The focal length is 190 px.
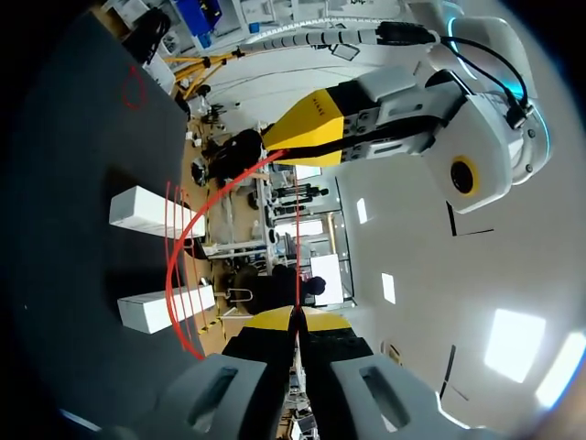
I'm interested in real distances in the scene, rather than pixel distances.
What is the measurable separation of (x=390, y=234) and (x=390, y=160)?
1325 millimetres

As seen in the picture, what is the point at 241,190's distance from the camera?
2.372m

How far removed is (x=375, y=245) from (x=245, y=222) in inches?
113.01

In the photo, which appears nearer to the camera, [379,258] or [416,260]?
[416,260]

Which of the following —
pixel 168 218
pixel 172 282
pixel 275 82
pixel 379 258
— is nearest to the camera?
pixel 168 218

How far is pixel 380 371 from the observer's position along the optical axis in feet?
0.140

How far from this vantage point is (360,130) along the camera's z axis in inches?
3.91

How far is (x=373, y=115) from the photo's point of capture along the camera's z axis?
87 mm

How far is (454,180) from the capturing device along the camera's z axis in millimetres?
101

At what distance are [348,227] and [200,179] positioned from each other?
4780mm

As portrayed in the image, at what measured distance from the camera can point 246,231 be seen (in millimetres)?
3640

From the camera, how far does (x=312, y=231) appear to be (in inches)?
235.88

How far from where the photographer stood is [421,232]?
219.3 centimetres

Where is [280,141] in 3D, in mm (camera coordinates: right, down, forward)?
(-10, -47, 102)

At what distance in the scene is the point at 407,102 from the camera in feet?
0.258

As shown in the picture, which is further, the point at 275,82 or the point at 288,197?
the point at 288,197

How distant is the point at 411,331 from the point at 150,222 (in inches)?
137.37

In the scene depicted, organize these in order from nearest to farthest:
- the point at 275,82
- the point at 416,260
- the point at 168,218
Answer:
the point at 168,218 < the point at 275,82 < the point at 416,260

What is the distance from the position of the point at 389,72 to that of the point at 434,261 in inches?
99.16

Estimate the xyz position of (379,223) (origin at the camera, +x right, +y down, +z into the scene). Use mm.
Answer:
(1701, -28, 3775)

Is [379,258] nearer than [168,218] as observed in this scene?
No

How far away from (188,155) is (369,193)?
3.671 meters

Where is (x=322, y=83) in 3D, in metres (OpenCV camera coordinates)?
(0.364, -2.053, 2.262)
